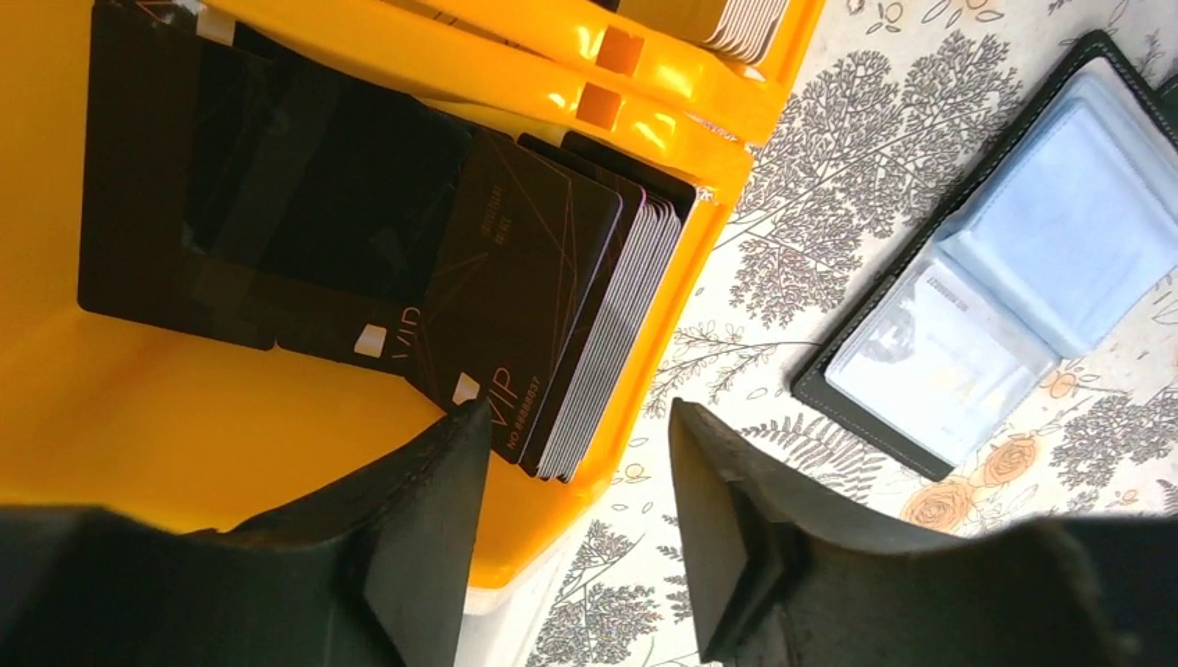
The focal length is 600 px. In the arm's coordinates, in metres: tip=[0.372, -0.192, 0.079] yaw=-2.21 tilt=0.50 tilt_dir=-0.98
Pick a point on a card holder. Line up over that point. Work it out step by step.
Card holder: at (816, 392)
Spot straight below the gripper: (574, 389)
Error right in the picture: about 0.105 m
Error up in the picture: about -0.037 m
Picture right, in the arm's axes = (cos(yaw), sin(yaw)) = (cos(-2.21), sin(-2.21)) = (-0.597, -0.803)
Picture up, in the arm's axes = (-sin(yaw), cos(yaw)) = (0.803, -0.597)
Move = error right * picture right + error up * picture up = 0.105 * (-0.597, -0.803) + (-0.037) * (0.803, -0.597) = (-0.092, -0.062) m
Target = tip + move = (0.372, -0.192) + (-0.092, -0.062) = (0.280, -0.254) m
Length of the move = sqrt((-0.092)^2 + (-0.062)^2) = 0.111 m
Lined up before moving (within 0.02 m)? 0.111 >= 0.02, so no
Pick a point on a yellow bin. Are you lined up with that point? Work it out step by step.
Yellow bin: at (174, 427)
Spot straight below the gripper: (574, 389)
Error right in the picture: about -0.107 m
Error up in the picture: about -0.009 m
Picture right, in the arm's axes = (cos(yaw), sin(yaw)) = (cos(-2.21), sin(-2.21)) = (-0.597, -0.803)
Picture up, in the arm's axes = (-sin(yaw), cos(yaw)) = (0.803, -0.597)
Move = error right * picture right + error up * picture up = -0.107 * (-0.597, -0.803) + (-0.009) * (0.803, -0.597) = (0.057, 0.091) m
Target = tip + move = (0.372, -0.192) + (0.057, 0.091) = (0.429, -0.101) m
Length of the move = sqrt(0.057^2 + 0.091^2) = 0.107 m
Lined up (within 0.02 m)? 0.107 >= 0.02, so no
